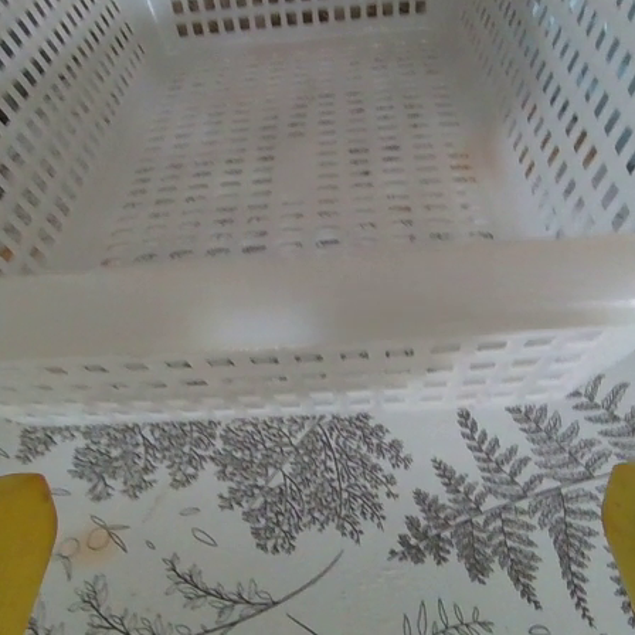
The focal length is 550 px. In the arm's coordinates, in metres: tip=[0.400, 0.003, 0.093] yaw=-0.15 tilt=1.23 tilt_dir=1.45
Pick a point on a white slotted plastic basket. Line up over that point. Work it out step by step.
White slotted plastic basket: pixel (284, 296)
Where the gripper would land: (353, 619)
Offset right in the picture ≈ -0.003 m
Offset up in the picture ≈ 0.022 m
Picture right, in the arm's axes = (cos(yaw), sin(yaw)) = (cos(-0.15), sin(-0.15)) = (0.989, -0.149)
Picture up, in the arm's axes = (-sin(yaw), cos(yaw)) = (0.149, 0.989)
Move = offset right * picture right + offset up * picture up = -0.003 * (0.989, -0.149) + 0.022 * (0.149, 0.989) = (0.000, 0.022) m
New position = tip + move = (0.400, 0.003) + (0.000, 0.022) = (0.400, 0.025) m
Distance to move = sqrt(0.000^2 + 0.022^2) = 0.022 m
Lined up before the move (within 0.02 m)? 0.022 >= 0.02, so no
